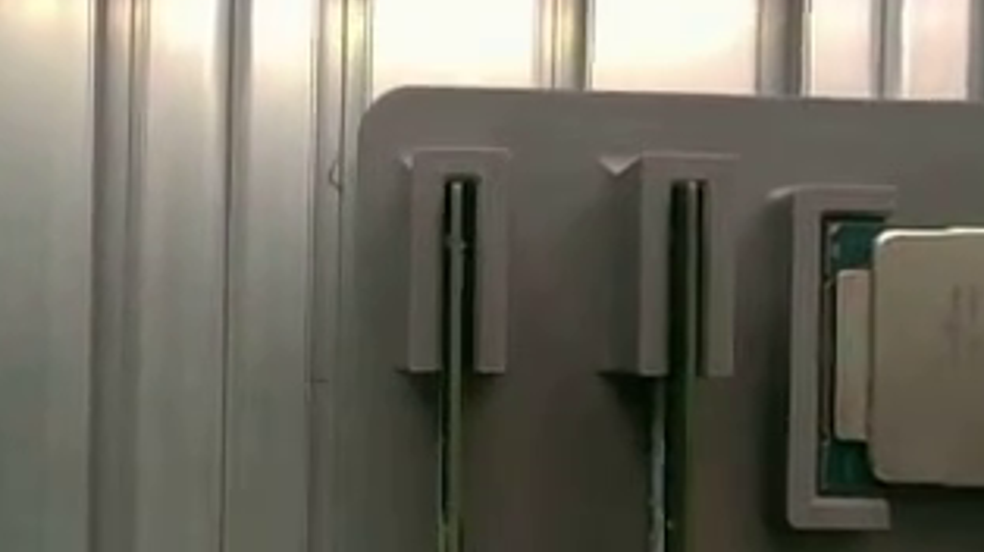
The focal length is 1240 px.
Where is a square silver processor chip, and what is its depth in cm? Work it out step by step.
Position in the image: (982, 324)
Opposite edges: (980, 230), (980, 487)
Apparent size = 487 - 230 = 257 px
Actual size ≈ 4.3 cm
Depth = focal length × actual size / apparent size = 1240 × 4.3 / 257 = 20.7 cm
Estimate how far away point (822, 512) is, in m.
0.208
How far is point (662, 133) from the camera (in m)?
0.218
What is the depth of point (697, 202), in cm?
19.5
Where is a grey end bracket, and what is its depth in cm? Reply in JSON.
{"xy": [816, 506], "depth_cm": 20.8}
